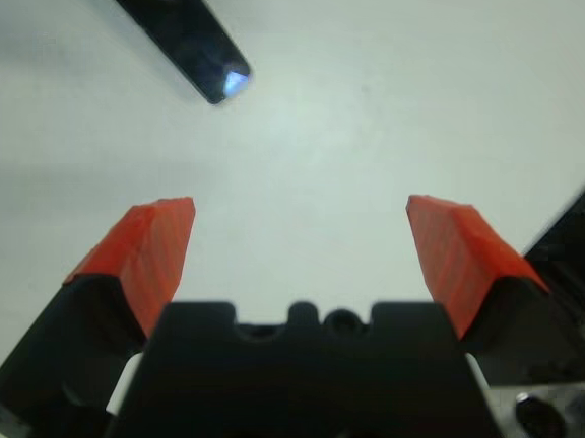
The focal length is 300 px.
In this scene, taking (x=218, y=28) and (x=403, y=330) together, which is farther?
(x=218, y=28)

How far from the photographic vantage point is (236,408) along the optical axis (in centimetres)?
4.3

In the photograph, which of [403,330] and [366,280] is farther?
[366,280]

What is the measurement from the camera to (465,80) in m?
0.21

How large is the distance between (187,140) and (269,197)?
7.0 cm

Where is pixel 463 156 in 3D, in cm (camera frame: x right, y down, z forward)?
(14.8, -5.4, 26.1)

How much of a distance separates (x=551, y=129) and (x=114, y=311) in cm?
36.2

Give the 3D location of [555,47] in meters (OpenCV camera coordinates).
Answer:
(0.192, -0.126, 0.218)

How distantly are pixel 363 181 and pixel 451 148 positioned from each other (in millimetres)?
80

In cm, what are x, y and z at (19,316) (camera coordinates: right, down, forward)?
(-20.3, 7.3, 22.3)

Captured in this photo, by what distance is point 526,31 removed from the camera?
0.20m

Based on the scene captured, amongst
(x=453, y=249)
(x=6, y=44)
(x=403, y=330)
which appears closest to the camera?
(x=403, y=330)

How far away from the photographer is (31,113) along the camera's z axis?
14.6 cm

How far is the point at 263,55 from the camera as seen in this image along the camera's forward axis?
6.41 inches

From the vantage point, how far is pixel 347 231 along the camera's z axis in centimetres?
27.8

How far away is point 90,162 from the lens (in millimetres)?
169

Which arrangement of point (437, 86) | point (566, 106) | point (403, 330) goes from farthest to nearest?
point (566, 106) → point (437, 86) → point (403, 330)

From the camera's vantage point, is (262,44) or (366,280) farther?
(366,280)

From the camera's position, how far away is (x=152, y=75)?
0.15 metres

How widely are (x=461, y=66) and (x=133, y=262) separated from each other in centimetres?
22.9

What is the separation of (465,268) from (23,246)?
0.24 meters

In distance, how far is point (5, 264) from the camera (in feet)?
0.63

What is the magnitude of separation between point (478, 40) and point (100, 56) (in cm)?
21.8
